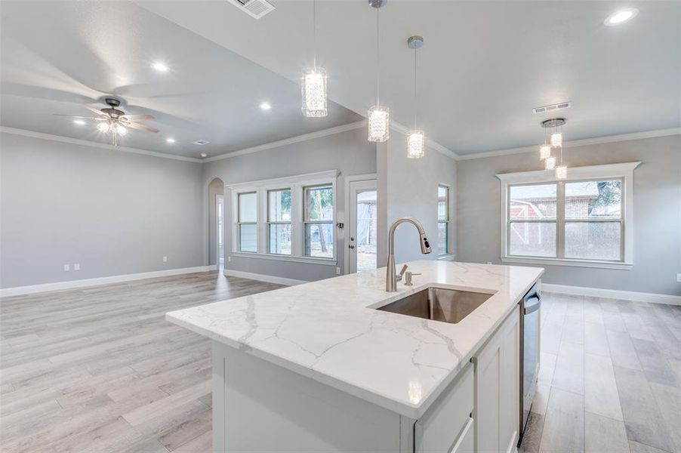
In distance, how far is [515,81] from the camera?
10.7 feet

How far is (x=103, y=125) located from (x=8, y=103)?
1.21m

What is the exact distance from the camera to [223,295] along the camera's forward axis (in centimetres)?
535

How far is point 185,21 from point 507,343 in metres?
2.85

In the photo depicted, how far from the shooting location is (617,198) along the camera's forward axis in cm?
530

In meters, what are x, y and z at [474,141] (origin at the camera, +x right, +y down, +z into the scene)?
(2.39, -1.51, 5.60)

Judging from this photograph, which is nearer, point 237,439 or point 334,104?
point 237,439

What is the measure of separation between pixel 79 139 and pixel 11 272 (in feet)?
8.66

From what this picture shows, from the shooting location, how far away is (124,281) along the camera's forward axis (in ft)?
21.7

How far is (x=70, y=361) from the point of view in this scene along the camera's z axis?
284 cm

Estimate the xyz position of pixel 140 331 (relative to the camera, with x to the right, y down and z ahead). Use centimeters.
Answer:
(-228, 120, 358)

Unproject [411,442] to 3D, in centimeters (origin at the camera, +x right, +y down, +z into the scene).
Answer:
(17, 51, 74)

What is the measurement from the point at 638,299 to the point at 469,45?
17.2 feet

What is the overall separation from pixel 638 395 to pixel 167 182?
8453 millimetres

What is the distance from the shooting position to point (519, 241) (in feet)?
20.4

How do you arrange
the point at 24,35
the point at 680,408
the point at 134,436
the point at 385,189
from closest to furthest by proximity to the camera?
the point at 134,436 < the point at 680,408 < the point at 24,35 < the point at 385,189

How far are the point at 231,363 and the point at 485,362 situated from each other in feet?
3.11

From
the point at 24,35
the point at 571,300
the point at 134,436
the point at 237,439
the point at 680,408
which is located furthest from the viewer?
the point at 571,300

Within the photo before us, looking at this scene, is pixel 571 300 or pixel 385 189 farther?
pixel 571 300

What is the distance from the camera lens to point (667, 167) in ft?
16.0

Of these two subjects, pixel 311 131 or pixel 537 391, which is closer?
pixel 537 391

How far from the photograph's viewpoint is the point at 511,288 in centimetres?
178

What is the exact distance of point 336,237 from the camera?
556 centimetres
